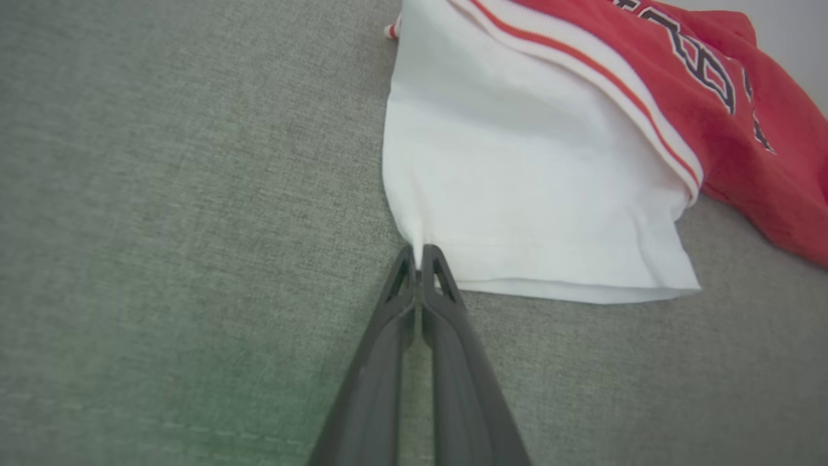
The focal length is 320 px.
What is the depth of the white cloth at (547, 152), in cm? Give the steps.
Real size ≈ 8.2 cm
Edges: (533, 296), (556, 65)
Size in pixels = √((556 − 533)² + (296 − 65)²) = 232 px
Distance = focal length × real size / size in pixels = 320 × 8.2 / 232 = 11.3 cm
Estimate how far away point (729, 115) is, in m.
0.13
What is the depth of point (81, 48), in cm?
9.3
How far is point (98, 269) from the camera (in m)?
0.07
